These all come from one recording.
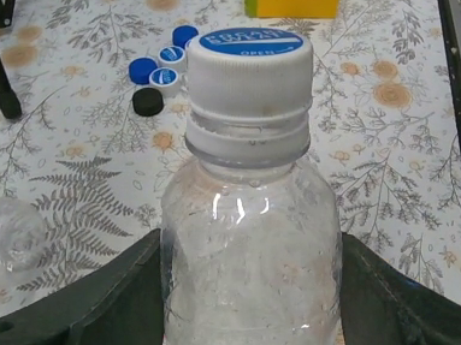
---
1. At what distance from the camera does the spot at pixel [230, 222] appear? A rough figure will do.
12 centimetres
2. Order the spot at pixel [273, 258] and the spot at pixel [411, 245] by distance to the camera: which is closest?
the spot at pixel [273, 258]
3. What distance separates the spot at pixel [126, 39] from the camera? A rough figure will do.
55 centimetres
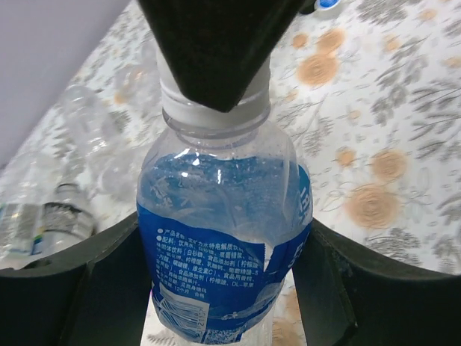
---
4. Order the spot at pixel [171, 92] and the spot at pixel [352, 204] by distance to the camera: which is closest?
the spot at pixel [171, 92]
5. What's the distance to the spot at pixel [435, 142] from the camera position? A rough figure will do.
26 centimetres
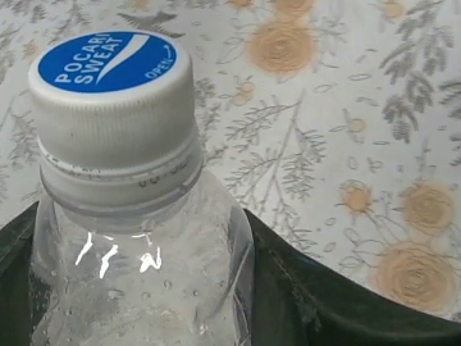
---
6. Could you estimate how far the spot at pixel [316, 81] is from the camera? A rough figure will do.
35 centimetres
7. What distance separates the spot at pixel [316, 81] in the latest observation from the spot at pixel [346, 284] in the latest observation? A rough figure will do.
27 centimetres
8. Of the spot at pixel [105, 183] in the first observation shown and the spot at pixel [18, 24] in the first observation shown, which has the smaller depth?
the spot at pixel [105, 183] in the first observation shown
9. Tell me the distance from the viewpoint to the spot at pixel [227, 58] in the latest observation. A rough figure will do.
36 centimetres
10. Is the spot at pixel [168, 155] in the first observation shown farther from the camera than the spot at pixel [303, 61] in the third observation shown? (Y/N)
Y
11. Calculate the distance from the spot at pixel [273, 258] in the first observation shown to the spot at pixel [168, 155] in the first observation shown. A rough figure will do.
33 centimetres
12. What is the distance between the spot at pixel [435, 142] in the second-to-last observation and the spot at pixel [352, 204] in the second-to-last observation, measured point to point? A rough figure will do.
9 centimetres
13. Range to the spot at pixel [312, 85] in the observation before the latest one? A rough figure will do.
34 centimetres
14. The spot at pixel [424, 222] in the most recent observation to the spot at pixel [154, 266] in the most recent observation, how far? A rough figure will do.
25 centimetres
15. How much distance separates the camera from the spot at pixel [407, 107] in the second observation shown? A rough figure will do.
28 centimetres
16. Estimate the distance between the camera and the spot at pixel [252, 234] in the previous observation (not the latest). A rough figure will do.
9 centimetres
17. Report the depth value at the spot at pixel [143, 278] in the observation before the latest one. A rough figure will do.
12 centimetres
